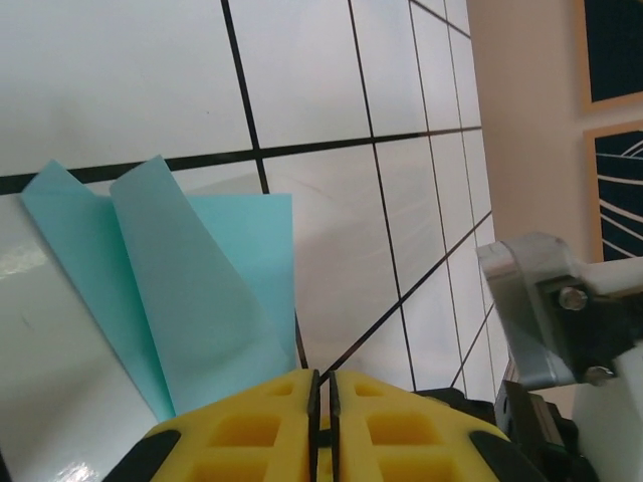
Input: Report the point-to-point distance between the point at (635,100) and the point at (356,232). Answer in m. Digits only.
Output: 0.434
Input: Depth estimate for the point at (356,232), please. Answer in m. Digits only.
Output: 0.209
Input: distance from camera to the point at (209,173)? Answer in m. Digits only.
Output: 0.132
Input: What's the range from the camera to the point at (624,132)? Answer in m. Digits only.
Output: 0.451
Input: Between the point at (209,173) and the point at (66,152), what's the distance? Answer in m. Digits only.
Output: 0.044
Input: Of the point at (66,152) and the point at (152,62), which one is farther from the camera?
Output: point at (152,62)
